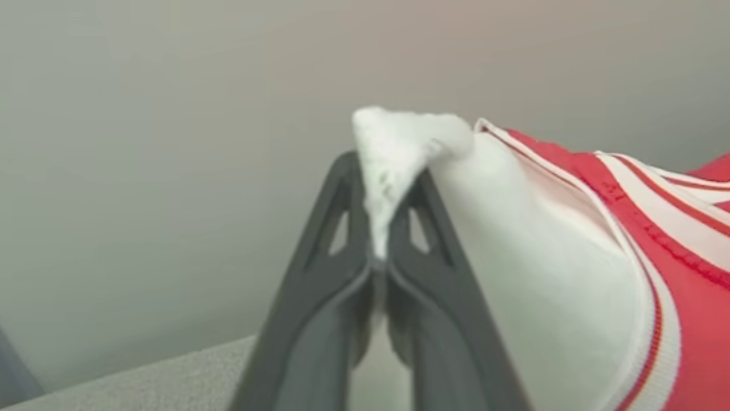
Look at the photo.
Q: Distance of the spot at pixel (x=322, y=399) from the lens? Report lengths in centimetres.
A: The spot at pixel (x=322, y=399) sits 6.9 centimetres from the camera.
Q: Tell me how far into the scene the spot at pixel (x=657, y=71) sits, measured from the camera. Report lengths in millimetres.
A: Along the camera's viewing axis, the spot at pixel (x=657, y=71) is 508 millimetres out.
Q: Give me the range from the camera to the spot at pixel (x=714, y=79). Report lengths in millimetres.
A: Along the camera's viewing axis, the spot at pixel (x=714, y=79) is 525 millimetres out.
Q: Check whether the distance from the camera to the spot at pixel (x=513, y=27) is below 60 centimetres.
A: Yep.
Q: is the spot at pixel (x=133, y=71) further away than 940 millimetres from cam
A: Nope.
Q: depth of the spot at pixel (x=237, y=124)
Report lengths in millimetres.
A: The range from the camera to the spot at pixel (x=237, y=124) is 468 millimetres.
